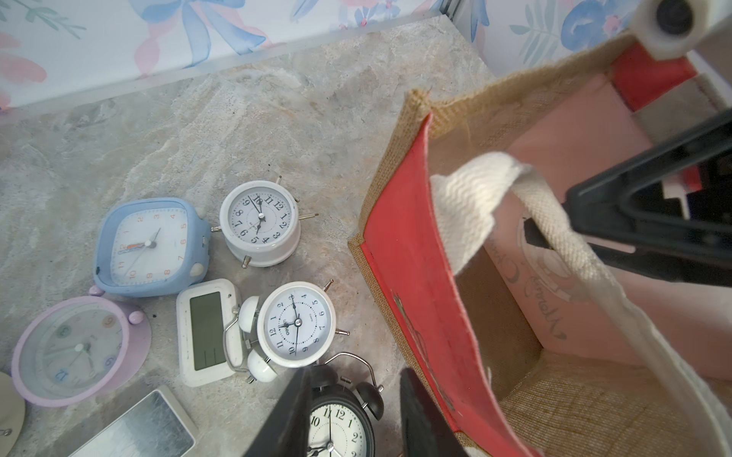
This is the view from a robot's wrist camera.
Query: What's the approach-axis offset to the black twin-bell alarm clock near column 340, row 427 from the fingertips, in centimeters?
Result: Around 7.5cm.
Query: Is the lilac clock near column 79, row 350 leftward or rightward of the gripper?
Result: Left.
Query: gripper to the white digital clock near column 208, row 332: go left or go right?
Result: Left.
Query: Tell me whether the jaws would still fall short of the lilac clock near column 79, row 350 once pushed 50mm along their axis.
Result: Yes.
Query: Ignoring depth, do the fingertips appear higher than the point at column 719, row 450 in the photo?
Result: Yes.
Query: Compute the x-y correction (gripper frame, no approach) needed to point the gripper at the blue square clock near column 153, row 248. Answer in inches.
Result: Left by 8.3in / down by 1.7in.
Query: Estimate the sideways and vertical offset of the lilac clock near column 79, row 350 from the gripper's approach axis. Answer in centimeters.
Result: Left by 24.9cm / down by 10.1cm.
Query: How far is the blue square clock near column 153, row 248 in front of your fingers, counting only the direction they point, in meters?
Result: Around 0.163m.
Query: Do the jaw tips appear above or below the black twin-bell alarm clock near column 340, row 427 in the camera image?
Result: Above.
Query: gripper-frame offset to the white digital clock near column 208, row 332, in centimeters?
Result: Left by 14.9cm / down by 10.7cm / forward by 12.0cm.
